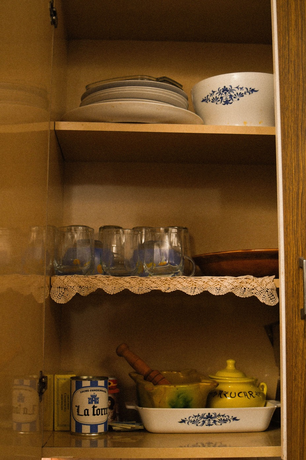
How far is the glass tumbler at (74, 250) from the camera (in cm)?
104.4
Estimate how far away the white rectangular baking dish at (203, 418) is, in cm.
101.4
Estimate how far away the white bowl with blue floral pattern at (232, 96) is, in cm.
109.6
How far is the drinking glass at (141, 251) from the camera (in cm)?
106.4
